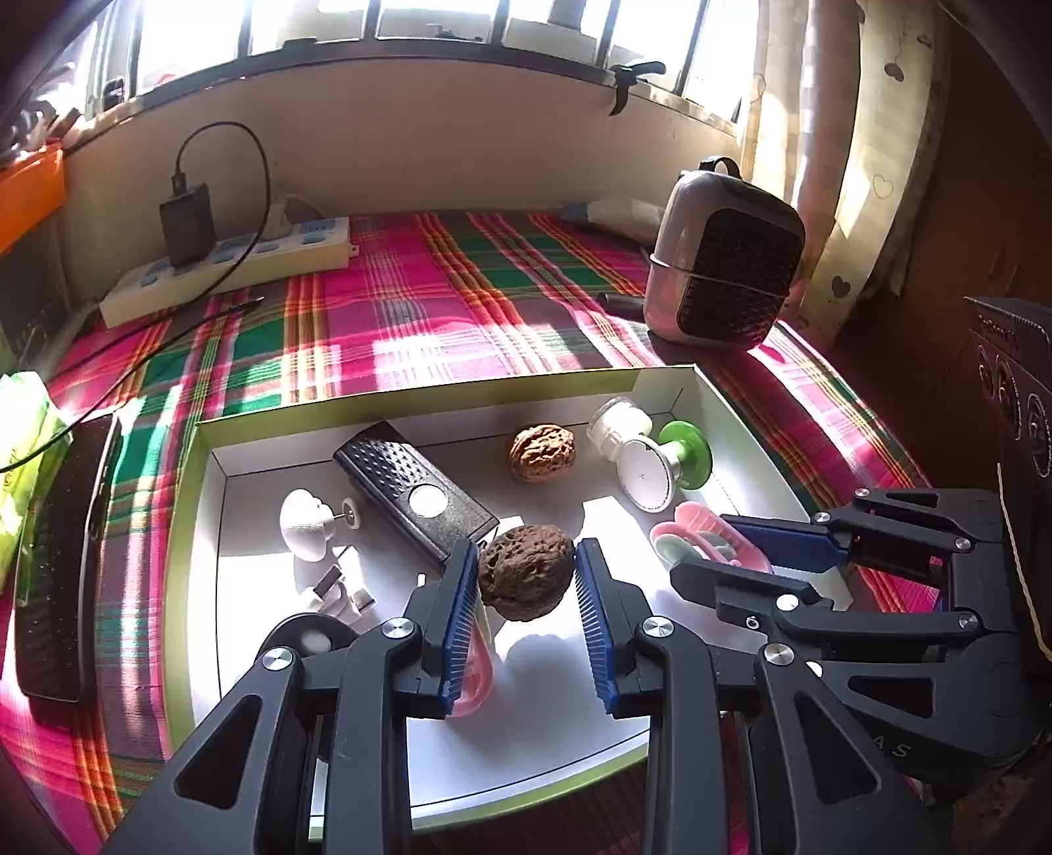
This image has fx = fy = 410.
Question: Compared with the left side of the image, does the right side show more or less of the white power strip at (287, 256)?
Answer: Less

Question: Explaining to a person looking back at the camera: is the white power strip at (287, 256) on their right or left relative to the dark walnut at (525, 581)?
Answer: Right

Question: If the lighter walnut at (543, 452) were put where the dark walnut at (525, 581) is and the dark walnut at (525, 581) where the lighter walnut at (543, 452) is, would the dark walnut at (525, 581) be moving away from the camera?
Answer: Yes

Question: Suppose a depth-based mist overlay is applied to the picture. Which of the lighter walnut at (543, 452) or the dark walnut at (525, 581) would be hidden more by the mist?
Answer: The lighter walnut

